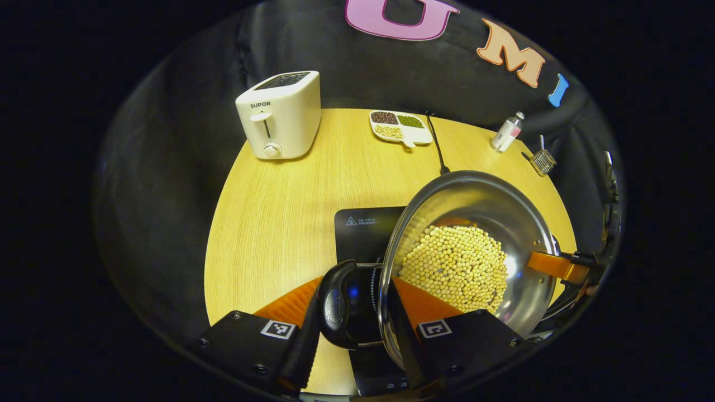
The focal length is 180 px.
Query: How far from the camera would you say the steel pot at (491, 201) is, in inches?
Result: Somewhere near 3 inches.
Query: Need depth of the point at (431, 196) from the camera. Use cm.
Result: It's about 8 centimeters away.
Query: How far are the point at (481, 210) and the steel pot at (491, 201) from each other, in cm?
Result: Roughly 1 centimeter in a straight line.
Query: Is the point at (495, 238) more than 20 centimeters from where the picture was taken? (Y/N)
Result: N
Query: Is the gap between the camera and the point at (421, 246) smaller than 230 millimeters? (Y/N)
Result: Y
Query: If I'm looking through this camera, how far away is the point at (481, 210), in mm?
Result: Around 96 millimeters.
